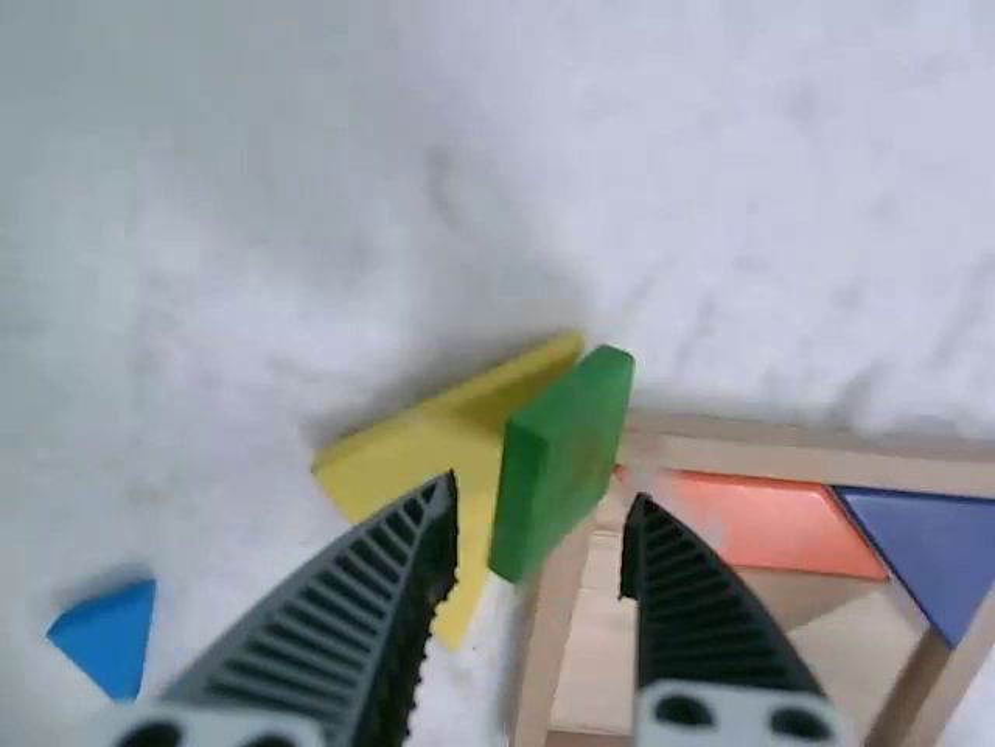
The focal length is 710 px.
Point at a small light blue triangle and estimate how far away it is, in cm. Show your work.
Pixel: (108, 635)
Edge pixels: (49, 627), (146, 641)
Size in the image = √((146 - 49)² + (641 - 627)²) = 98 px
Physical size ≈ 2.7 cm
Depth = focal length · physical size / size in the image = 710 · 2.7 / 98 = 19.6 cm
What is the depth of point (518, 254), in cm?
13.7
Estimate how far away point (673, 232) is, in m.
0.133
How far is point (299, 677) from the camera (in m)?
0.086
